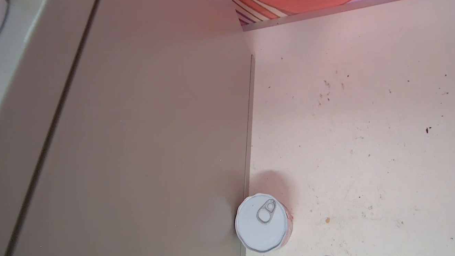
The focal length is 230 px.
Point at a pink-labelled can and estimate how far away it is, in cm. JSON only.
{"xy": [263, 222], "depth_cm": 32.4}
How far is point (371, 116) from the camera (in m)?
0.388
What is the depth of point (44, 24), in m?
0.105
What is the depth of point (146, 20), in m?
0.172
